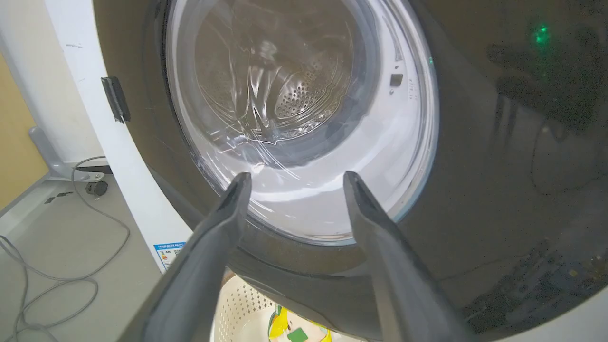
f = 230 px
estimated 3D distance, the spot at pixel (x=94, y=248) to the spot at pixel (x=154, y=186):
446 mm
the spot at pixel (x=164, y=147) depth value:
350 mm
closer to camera (the spot at pixel (x=67, y=150) vs the spot at pixel (x=154, y=186)):
The spot at pixel (x=154, y=186)
depth at the spot at pixel (x=62, y=317):
487 mm
nearest to cam (the spot at pixel (x=152, y=78)|the spot at pixel (x=94, y=248)):
The spot at pixel (x=152, y=78)
